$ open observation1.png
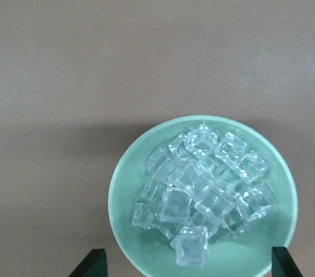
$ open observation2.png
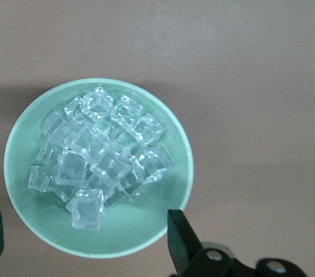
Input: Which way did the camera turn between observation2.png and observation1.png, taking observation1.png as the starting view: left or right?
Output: right
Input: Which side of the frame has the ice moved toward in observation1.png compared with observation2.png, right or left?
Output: right
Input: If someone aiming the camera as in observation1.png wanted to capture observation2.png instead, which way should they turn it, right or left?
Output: right
